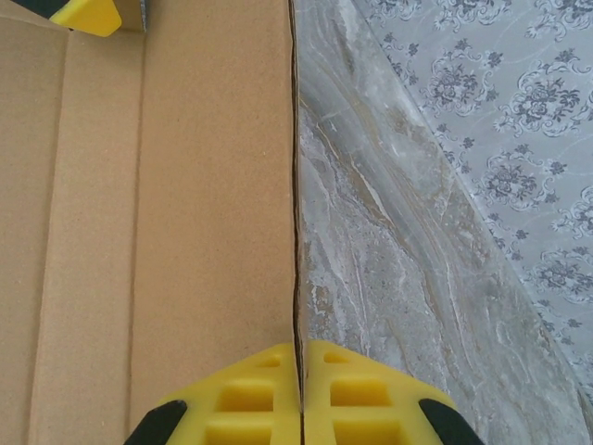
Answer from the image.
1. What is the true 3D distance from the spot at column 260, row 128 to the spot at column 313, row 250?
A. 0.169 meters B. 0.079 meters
A.
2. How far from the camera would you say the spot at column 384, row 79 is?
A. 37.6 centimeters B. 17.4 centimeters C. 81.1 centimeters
A.
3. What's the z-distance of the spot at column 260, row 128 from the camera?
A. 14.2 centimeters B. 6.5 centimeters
A.
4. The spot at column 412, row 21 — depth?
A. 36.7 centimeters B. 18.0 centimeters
A.
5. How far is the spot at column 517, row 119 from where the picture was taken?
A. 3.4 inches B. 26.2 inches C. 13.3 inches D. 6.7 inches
C.
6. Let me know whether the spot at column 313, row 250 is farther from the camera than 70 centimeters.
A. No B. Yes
A.
